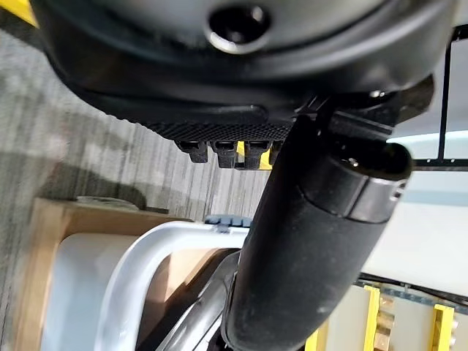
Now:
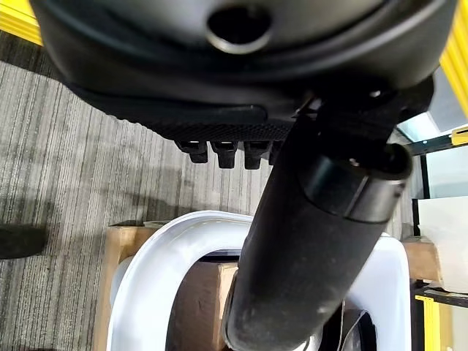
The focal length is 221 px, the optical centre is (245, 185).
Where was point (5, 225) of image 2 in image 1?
out of view
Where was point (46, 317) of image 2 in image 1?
out of view
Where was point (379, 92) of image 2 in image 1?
on the gripper
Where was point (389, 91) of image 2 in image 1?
on the gripper
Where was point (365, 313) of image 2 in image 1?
hidden
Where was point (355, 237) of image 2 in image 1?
on the gripper
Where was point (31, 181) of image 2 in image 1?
out of view
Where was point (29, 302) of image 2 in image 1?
out of view
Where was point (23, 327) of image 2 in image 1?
out of view
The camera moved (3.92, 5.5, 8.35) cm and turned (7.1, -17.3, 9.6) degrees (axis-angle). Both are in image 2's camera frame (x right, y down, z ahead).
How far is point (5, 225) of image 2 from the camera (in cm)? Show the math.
Match in image 1: out of view, so can't triangulate
Estimated depth ~ 39.9 cm
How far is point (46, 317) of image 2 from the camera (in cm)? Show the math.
Match in image 1: out of view, so can't triangulate
Estimated depth ~ 41.6 cm
